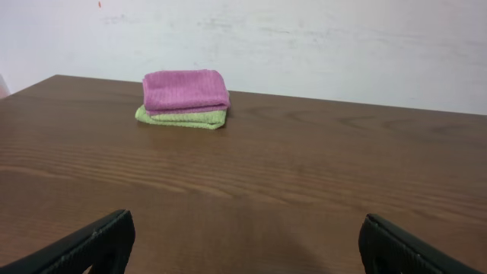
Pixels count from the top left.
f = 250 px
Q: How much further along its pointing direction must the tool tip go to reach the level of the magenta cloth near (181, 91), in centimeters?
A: About 38.6 centimeters.
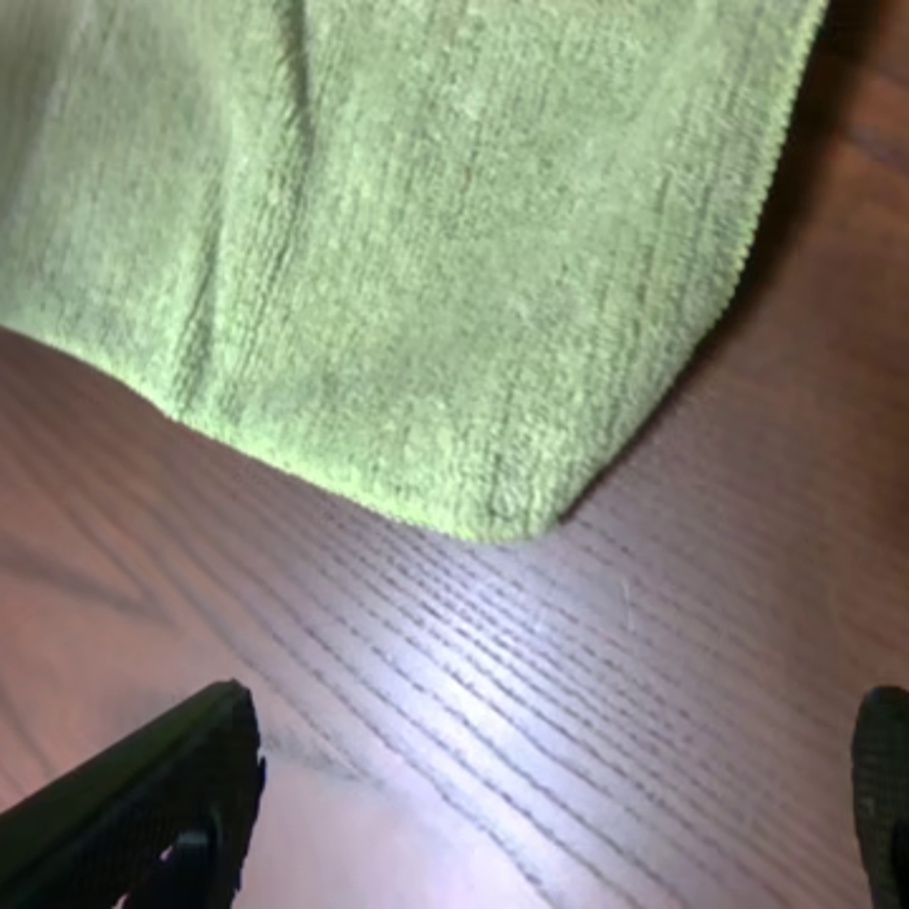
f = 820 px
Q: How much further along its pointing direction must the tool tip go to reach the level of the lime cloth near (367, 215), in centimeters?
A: About 15.2 centimeters.
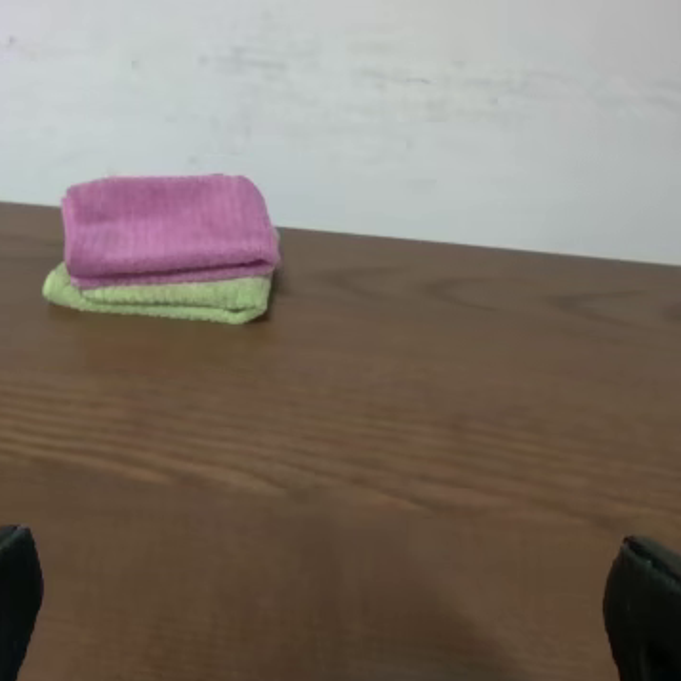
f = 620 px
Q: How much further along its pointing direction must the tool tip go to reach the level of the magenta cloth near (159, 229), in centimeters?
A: About 38.6 centimeters.
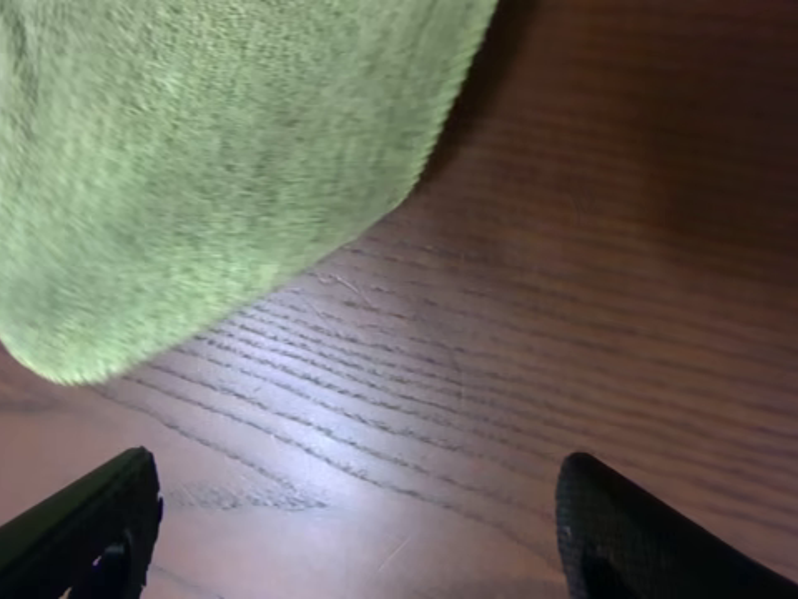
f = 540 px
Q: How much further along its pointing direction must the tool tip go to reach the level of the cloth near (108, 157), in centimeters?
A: About 9.8 centimeters.
